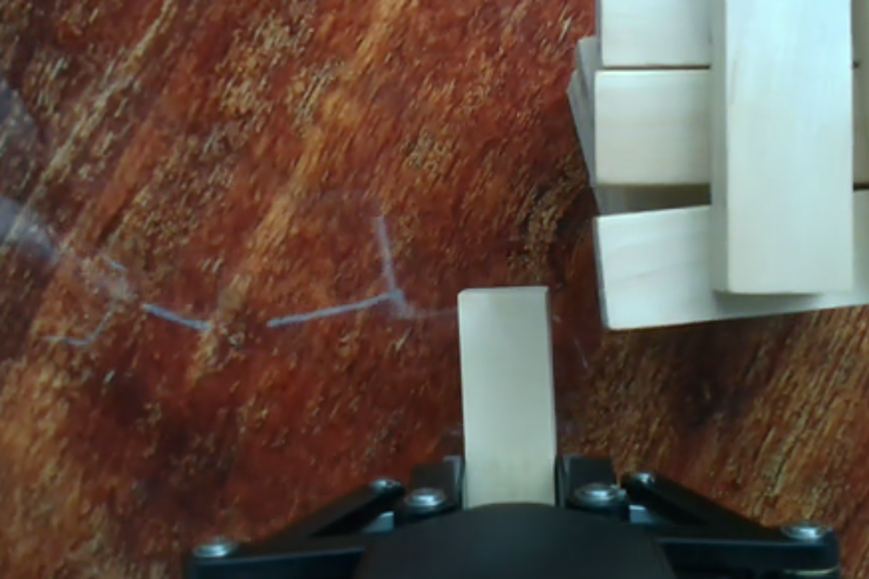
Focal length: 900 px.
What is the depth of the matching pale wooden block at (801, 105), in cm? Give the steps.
Physical size ≈ 2.8 cm
Edge pixels: (708, 105), (852, 105)
Size in pixels = 852 - 708 = 144 px
Distance = focal length * physical size / size in pixels = 900 * 2.8 / 144 = 17.5 cm
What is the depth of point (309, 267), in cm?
27.7
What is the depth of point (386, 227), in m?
0.279
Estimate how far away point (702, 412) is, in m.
0.278
